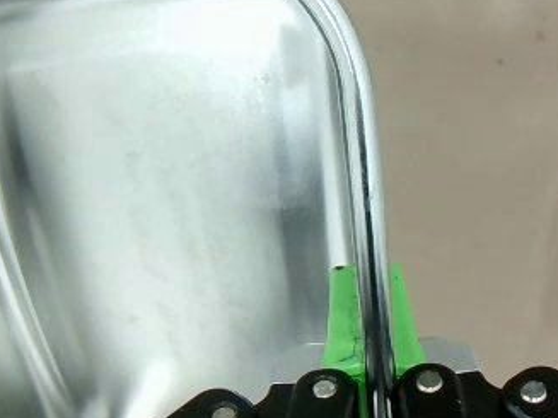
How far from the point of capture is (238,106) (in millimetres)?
203

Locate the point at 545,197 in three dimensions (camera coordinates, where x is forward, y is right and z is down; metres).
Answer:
(0.333, 0.151, -0.006)

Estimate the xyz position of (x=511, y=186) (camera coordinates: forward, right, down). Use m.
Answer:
(0.336, 0.131, -0.012)

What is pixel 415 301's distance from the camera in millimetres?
375

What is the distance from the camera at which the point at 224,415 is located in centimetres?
10.7

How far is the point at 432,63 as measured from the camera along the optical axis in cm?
32.4

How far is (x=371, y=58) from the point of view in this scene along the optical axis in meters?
0.33

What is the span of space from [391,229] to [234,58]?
0.636 ft

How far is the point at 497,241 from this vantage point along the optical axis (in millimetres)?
349

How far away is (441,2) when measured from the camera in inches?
12.25

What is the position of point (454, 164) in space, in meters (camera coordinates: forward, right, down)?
(0.340, 0.098, -0.025)

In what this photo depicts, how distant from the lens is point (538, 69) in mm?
310

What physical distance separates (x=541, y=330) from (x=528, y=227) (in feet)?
0.23

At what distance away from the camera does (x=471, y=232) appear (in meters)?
0.35
